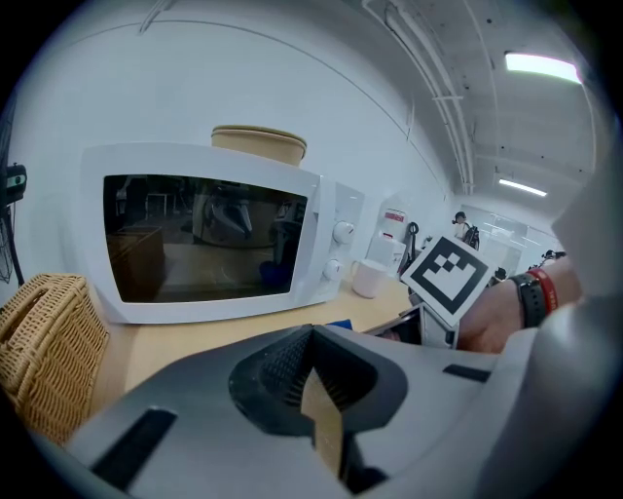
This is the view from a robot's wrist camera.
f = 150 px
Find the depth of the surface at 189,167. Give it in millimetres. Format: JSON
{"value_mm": 122}

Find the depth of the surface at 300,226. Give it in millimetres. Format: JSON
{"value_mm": 224}

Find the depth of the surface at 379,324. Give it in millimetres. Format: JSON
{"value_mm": 297}

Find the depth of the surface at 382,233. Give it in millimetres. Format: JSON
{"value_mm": 1491}

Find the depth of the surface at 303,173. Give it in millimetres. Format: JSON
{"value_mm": 194}

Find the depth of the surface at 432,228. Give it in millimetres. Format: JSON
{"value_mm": 2672}

